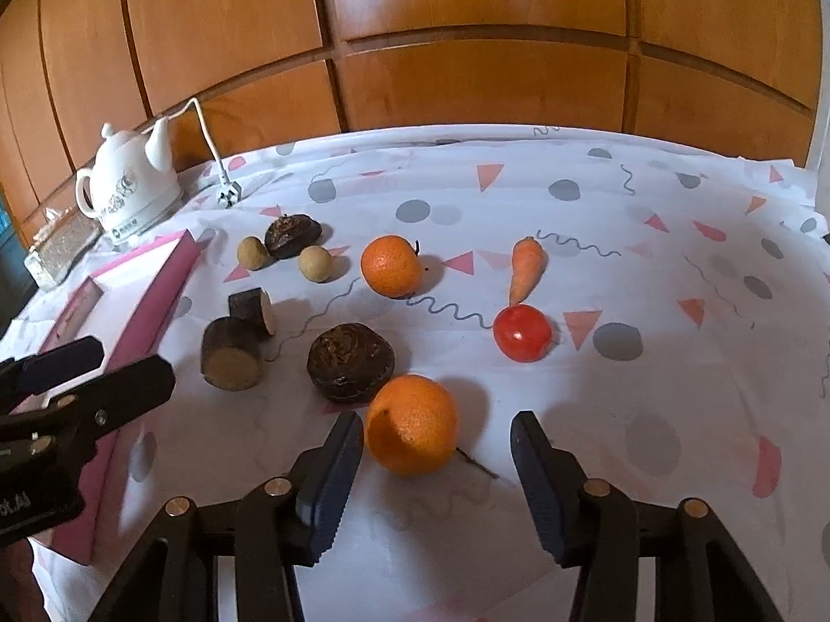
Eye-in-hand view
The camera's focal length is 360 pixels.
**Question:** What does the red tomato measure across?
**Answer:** Around 30 mm.

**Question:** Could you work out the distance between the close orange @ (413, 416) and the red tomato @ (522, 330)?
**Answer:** Around 73 mm.

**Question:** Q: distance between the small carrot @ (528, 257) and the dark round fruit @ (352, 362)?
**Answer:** Around 130 mm.

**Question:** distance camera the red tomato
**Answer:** Around 169 mm.

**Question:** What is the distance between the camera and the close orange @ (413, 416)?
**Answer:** Around 126 mm.

